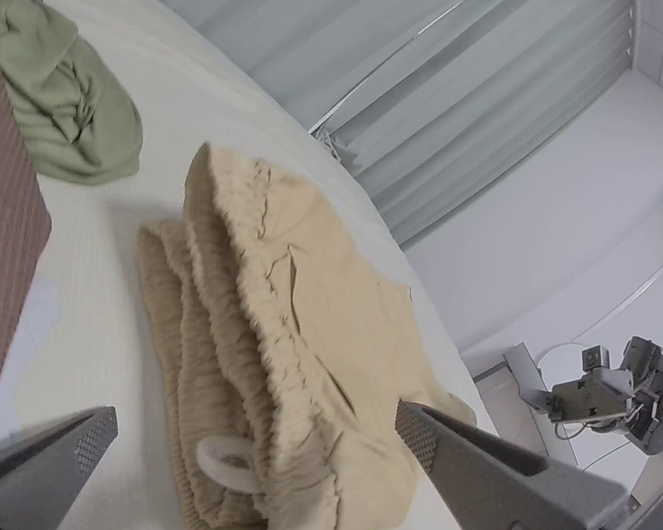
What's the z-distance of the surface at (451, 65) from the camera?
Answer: Estimated at 48.6 inches.
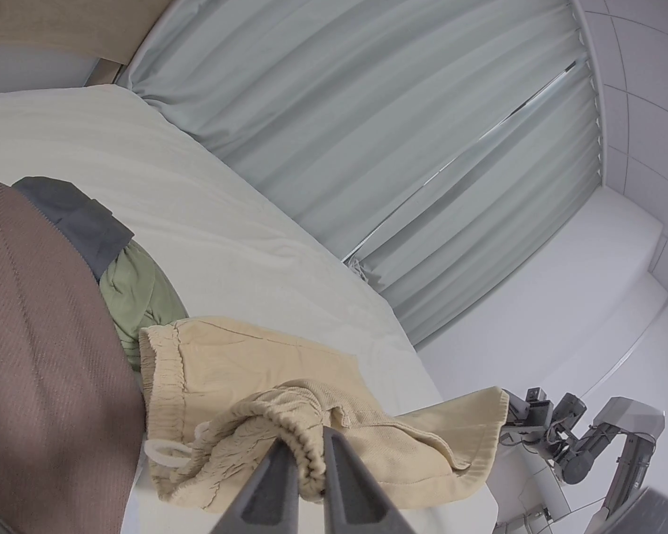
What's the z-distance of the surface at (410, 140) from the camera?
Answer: Estimated at 45.7 inches.
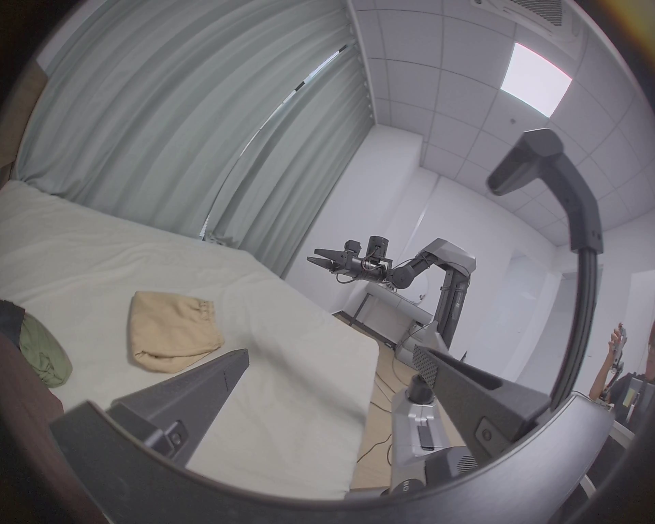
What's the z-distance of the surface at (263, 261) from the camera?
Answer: Estimated at 73.5 inches.
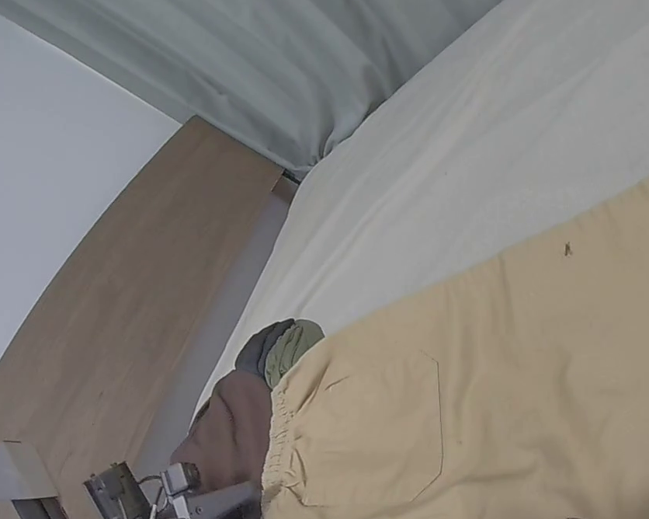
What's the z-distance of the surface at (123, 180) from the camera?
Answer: Estimated at 48.5 inches.
